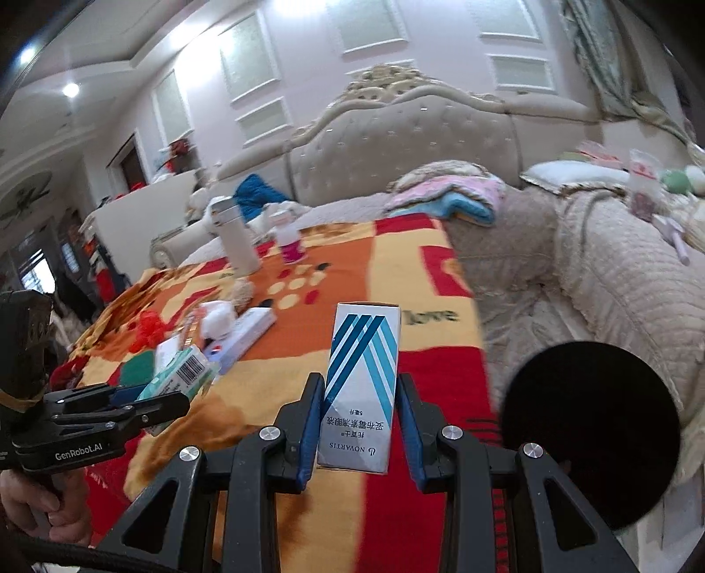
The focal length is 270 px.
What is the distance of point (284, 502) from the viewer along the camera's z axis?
0.483 feet

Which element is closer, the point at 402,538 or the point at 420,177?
the point at 402,538

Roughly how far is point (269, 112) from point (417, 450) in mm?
2293

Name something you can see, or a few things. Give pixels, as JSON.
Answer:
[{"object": "black round bin", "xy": [591, 431]}]

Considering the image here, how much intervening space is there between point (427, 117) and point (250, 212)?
52.44 inches

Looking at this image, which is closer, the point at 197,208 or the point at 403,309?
the point at 403,309

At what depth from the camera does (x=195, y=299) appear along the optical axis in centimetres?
53.1

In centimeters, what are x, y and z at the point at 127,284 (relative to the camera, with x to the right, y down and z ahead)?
(-151.6, -19.0, 134.2)

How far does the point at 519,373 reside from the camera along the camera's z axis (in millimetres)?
211

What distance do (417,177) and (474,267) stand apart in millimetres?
465

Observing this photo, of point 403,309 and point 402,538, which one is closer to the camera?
point 402,538

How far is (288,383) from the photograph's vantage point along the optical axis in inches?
9.72

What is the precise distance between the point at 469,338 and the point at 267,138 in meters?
2.170

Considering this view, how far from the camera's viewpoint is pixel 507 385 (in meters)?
0.207

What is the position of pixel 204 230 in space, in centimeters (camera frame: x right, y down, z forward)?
(-118.2, -65.0, 183.7)

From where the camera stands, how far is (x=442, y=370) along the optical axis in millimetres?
219

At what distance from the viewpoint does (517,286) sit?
1048 mm

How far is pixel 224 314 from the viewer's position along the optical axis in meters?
0.298
